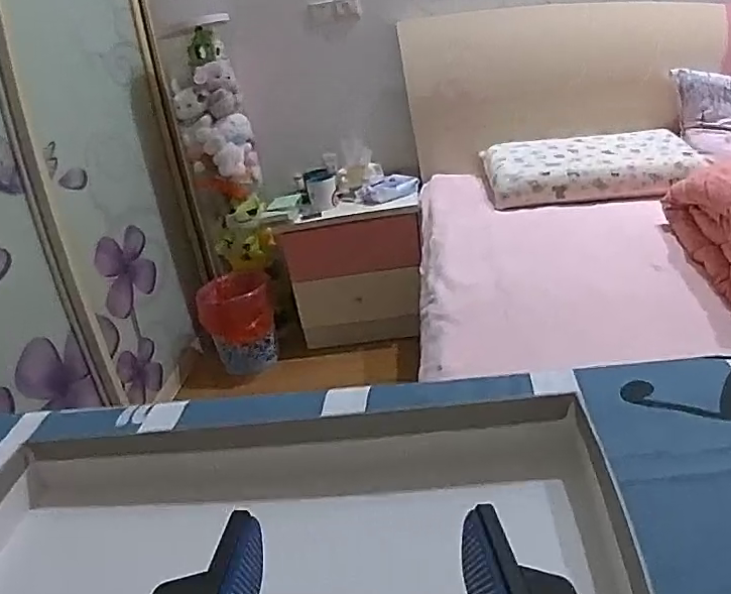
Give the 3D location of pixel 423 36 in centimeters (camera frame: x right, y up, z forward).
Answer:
(19.4, 87.9, 196.5)

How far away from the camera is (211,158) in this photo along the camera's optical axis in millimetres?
2040

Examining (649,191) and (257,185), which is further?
(257,185)

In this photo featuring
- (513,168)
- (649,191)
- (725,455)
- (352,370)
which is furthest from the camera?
(352,370)

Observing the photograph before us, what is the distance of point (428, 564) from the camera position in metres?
0.248

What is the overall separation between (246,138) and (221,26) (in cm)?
44.6

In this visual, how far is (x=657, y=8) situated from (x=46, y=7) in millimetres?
1919

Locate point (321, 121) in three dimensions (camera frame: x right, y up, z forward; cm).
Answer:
(-15.6, 62.7, 216.1)

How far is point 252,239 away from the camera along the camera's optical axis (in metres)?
2.090

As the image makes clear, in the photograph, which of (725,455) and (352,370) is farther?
(352,370)

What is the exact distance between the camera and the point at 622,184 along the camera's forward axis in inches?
63.90

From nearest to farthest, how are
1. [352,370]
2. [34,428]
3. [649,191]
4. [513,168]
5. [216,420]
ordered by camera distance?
1. [216,420]
2. [34,428]
3. [649,191]
4. [513,168]
5. [352,370]

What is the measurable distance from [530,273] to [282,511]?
1.081 meters

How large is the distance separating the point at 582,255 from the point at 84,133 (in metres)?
1.396

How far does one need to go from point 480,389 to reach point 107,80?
73.08 inches

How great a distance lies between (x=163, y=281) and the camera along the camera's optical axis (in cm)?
205.4

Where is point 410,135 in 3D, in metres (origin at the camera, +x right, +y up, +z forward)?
(0.158, 0.570, 2.145)

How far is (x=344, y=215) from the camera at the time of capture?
1.920 metres

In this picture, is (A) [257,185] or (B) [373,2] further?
(A) [257,185]

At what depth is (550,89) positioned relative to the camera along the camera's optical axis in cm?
195.7

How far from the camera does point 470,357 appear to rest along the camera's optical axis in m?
1.031

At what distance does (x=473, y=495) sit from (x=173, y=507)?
0.523ft

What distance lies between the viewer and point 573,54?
190.6cm
